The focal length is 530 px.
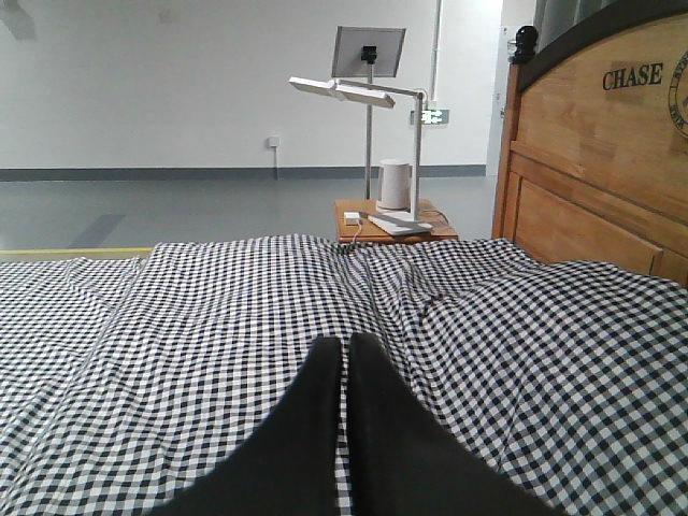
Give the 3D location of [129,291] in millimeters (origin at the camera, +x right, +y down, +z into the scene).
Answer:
(-477, 116, 1178)

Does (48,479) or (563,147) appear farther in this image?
(563,147)

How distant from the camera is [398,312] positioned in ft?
3.58

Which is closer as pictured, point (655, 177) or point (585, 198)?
point (655, 177)

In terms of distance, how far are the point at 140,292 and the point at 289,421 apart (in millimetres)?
1171

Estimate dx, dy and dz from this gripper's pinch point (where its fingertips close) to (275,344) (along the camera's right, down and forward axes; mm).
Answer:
(-118, 149, 781)

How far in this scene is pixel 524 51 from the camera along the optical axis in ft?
4.72

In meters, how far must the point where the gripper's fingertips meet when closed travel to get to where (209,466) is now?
0.59

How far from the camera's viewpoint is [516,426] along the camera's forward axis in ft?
2.41

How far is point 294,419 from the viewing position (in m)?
0.08

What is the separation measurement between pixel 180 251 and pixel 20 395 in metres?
0.56

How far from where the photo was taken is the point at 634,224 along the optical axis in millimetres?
993

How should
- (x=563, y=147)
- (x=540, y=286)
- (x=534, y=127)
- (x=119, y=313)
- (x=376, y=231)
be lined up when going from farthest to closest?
(x=376, y=231) > (x=534, y=127) > (x=563, y=147) > (x=119, y=313) > (x=540, y=286)

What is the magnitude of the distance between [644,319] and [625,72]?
53.4cm

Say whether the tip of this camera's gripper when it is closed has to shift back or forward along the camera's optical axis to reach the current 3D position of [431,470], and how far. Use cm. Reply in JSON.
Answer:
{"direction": "back", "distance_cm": 5.3}

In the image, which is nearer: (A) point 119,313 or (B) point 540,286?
(B) point 540,286

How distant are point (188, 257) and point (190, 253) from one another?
2.3cm

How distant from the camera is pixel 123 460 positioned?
645 mm

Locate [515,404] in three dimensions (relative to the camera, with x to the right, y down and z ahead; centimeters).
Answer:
(24.1, 23.5, 75.9)

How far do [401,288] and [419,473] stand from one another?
1.13m

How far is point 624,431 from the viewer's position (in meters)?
0.62

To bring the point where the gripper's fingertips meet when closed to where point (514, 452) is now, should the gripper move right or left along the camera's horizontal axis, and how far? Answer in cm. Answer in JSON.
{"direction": "right", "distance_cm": 22.4}

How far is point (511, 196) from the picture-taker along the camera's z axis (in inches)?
61.75

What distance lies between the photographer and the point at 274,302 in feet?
3.47

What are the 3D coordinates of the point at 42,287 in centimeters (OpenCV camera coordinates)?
(-74.7, 11.9, 131.8)

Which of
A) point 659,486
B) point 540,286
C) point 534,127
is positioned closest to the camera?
point 659,486

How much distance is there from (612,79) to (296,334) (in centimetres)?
79.4
